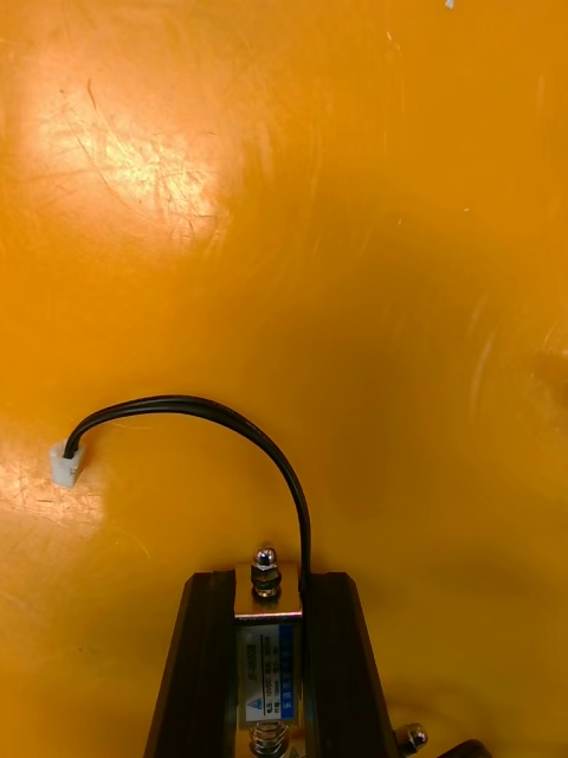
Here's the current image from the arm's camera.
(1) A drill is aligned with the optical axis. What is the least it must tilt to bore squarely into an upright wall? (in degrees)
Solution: 74
